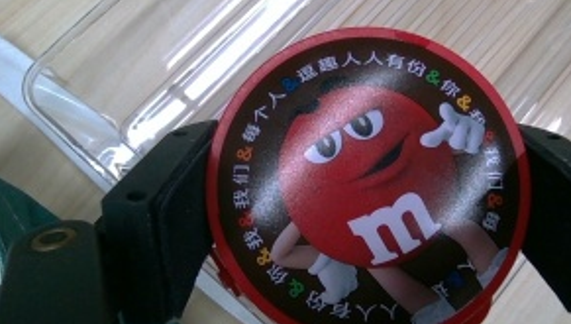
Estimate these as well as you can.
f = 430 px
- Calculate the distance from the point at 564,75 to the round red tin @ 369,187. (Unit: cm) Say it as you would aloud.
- twenty-one centimetres
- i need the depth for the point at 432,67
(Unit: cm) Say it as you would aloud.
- eight centimetres
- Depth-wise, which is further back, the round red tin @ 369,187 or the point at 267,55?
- the point at 267,55
